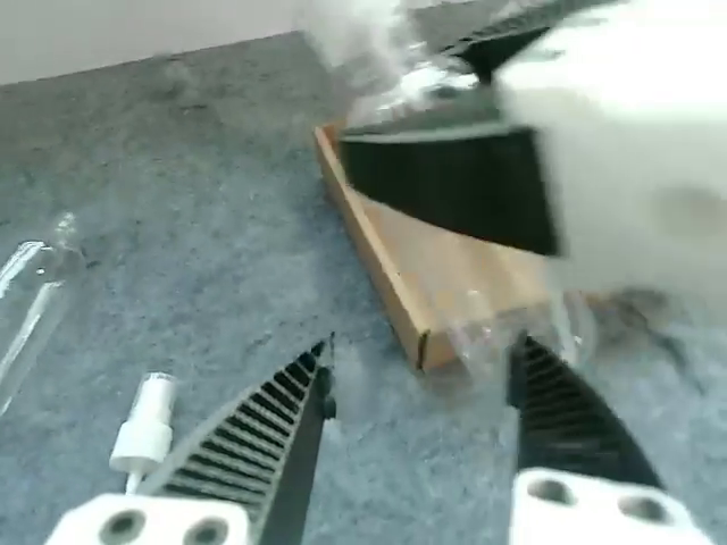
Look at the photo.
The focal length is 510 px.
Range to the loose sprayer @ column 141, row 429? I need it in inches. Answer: Depth: 8.7 in.
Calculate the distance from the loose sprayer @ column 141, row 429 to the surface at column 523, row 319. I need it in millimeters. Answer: Roughly 176 mm.
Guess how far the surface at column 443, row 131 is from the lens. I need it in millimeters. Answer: 94 mm or so.
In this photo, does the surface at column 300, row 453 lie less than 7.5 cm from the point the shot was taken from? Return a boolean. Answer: false
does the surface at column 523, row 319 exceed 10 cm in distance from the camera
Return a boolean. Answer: true
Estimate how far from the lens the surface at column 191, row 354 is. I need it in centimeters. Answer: Roughly 26.2 cm.
